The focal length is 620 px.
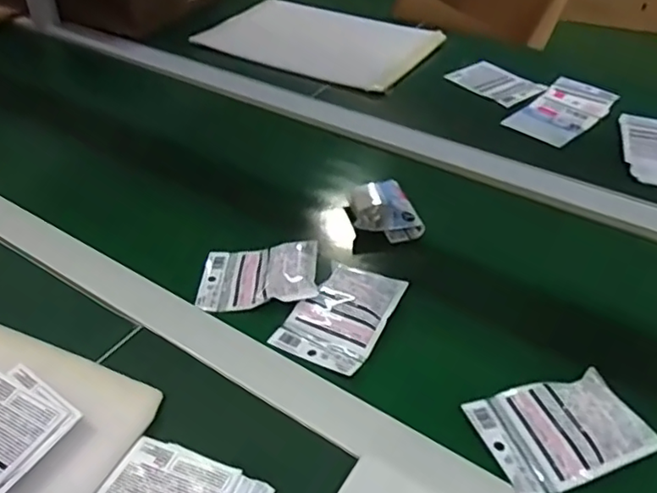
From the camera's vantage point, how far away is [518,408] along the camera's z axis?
0.561 m

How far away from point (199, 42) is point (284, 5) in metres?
0.200

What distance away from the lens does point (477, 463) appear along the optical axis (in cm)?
52.0

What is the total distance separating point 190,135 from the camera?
79.4cm

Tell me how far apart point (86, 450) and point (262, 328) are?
20.8 cm

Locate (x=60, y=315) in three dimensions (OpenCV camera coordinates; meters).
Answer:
(-0.453, 0.117, 1.019)

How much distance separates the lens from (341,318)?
63.2 centimetres

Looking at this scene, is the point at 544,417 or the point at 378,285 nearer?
the point at 544,417

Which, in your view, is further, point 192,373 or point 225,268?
point 225,268

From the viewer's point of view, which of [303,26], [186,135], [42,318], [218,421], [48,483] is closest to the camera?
[48,483]

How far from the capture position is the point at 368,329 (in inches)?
24.49

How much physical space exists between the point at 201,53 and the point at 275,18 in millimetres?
159

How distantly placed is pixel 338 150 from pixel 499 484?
0.566 meters

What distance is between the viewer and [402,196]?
78.0cm

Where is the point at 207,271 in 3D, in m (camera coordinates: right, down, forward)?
(-0.137, 0.028, 0.691)

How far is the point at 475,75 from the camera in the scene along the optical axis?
3.482 ft

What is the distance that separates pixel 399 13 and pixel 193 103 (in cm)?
60.6

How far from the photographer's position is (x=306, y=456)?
0.500m

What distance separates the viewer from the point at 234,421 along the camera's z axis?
0.529m

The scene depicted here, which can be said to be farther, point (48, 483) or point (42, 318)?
point (42, 318)

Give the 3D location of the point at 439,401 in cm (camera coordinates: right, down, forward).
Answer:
(10.0, 14.0, 56.6)

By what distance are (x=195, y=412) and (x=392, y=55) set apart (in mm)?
1013

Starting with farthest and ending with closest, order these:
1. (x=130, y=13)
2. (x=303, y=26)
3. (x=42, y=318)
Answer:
(x=303, y=26), (x=130, y=13), (x=42, y=318)
